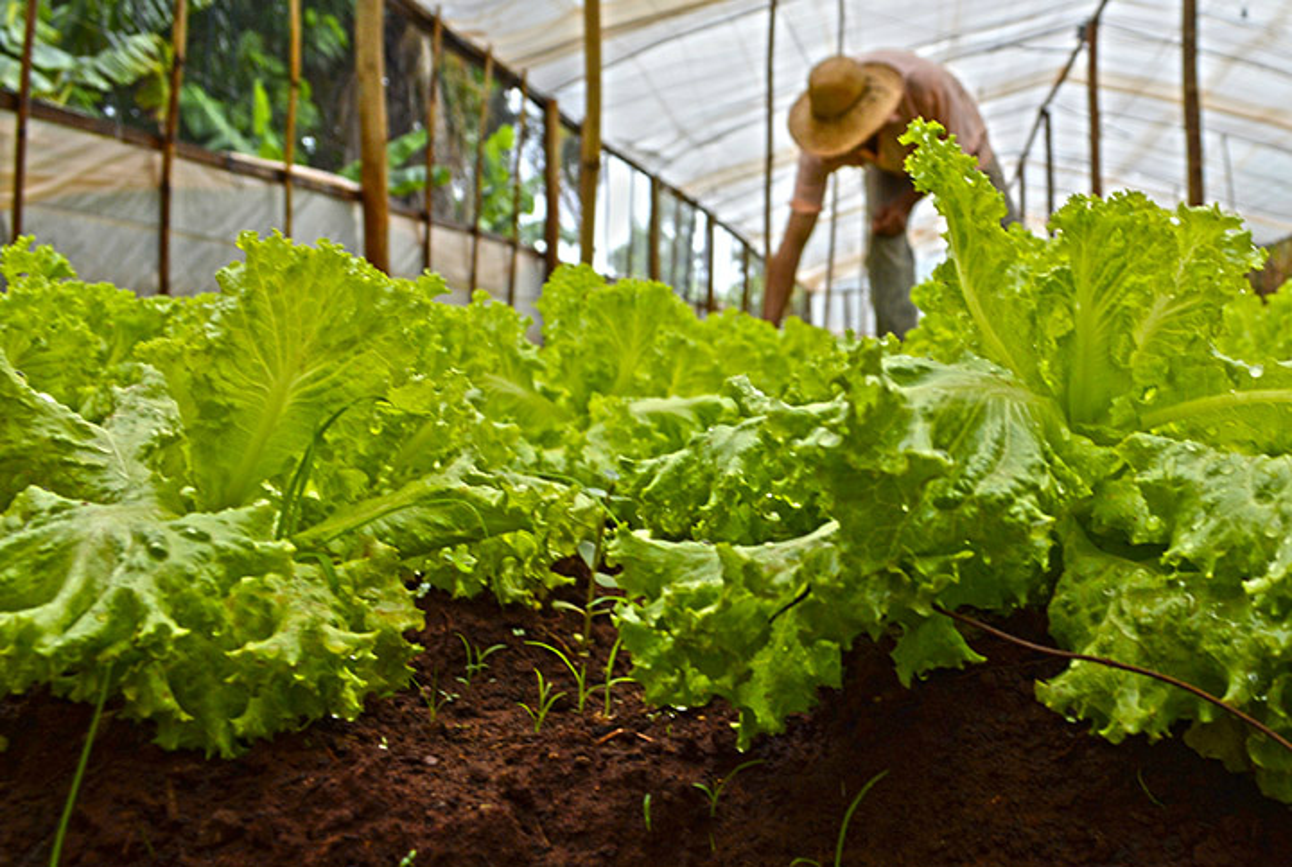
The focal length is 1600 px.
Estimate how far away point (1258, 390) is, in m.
2.333
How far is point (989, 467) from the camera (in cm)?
222.6
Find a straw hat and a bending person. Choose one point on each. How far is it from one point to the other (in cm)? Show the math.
Straw hat: at (844, 105), depth ≈ 468.8 cm
Bending person: at (871, 140), depth ≈ 476.1 cm
Difference across the image ≈ 12.8 cm
Depth difference = 476.1 - 468.8 = 7.3 cm
Straight-line distance = sqrt(difference across the image^2 + depth difference^2) = sqrt(12.8^2 + 7.3^2) = 14.7 cm
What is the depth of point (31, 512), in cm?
219.9
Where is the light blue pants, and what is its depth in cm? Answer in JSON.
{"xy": [899, 252], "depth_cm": 495.0}
